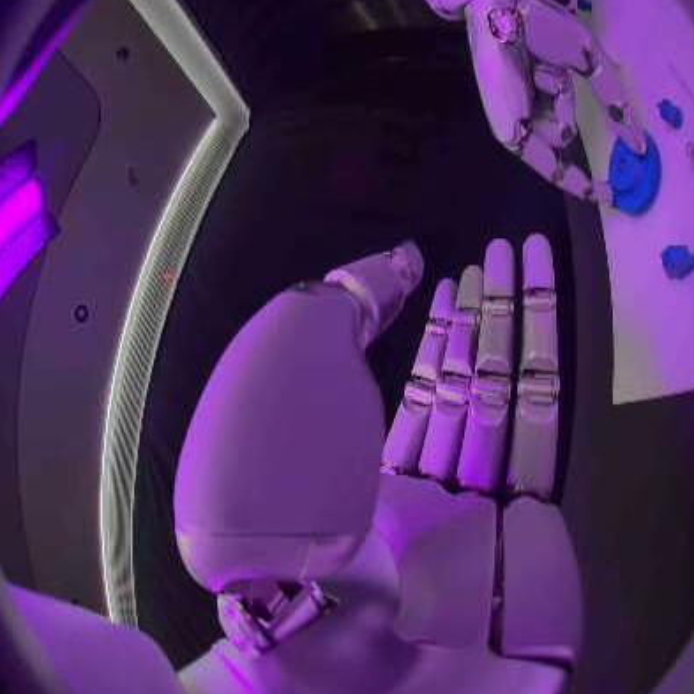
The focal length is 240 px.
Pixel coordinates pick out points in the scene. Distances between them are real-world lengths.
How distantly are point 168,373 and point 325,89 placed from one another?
155.4 cm

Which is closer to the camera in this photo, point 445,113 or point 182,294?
point 445,113

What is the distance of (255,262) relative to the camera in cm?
95.8

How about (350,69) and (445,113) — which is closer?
(445,113)

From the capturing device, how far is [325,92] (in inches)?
43.42

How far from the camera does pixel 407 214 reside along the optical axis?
741 mm

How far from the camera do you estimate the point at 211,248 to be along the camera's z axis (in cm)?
111.2

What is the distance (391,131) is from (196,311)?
1110 mm

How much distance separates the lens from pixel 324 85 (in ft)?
3.728

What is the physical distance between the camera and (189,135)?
1.105 m

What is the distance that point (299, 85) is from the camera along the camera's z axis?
1.212 meters

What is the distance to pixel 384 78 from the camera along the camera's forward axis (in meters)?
0.945

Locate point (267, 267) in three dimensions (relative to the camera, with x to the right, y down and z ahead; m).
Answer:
(-0.327, -0.256, 0.927)

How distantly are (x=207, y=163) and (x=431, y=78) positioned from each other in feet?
4.526

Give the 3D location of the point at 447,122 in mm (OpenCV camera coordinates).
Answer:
(395, -733, 742)

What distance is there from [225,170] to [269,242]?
822 millimetres

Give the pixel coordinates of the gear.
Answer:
(631, 173)
